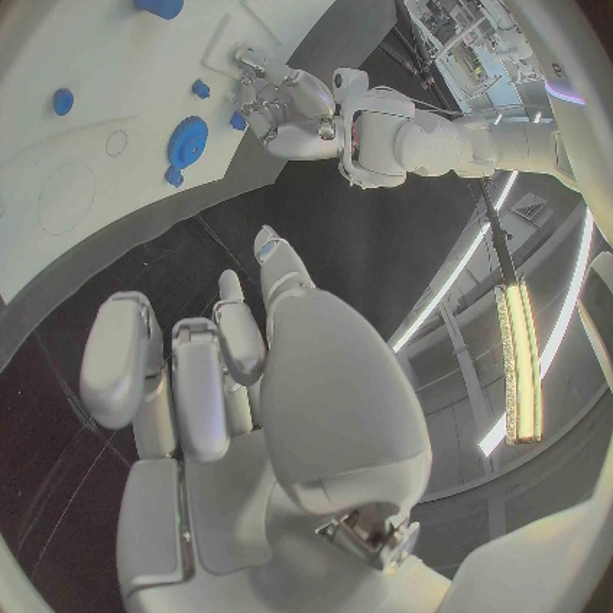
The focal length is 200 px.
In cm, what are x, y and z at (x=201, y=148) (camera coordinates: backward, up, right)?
(-20.3, 17.1, -13.4)

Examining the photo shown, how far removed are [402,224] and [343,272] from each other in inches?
17.62

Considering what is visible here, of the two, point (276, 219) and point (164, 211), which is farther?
point (276, 219)

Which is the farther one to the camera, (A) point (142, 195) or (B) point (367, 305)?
(B) point (367, 305)

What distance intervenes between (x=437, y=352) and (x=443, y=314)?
468 millimetres

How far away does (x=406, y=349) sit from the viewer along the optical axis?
9.856 ft

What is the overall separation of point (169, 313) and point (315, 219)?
832 millimetres

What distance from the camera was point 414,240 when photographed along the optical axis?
1.131 metres

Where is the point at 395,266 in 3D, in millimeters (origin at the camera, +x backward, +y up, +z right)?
(-1174, 202, 568)

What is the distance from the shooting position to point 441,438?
2103 millimetres

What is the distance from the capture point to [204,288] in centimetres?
81.6

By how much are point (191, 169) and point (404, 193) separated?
1.155 m

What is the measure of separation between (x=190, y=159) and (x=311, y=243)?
925mm

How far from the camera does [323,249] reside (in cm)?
111.5

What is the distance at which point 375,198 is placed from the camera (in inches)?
40.75

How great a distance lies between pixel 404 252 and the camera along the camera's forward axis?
1.149 metres

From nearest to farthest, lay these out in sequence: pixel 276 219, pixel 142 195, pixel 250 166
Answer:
pixel 142 195 < pixel 250 166 < pixel 276 219

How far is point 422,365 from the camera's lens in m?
2.731

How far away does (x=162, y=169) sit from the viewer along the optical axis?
188 millimetres

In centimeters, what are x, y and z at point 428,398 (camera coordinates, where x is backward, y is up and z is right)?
(-251.3, -107.6, 185.7)

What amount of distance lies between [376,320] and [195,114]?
128.4 cm

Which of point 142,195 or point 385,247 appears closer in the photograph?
point 142,195

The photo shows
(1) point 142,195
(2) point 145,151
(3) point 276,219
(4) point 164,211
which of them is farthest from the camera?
(3) point 276,219
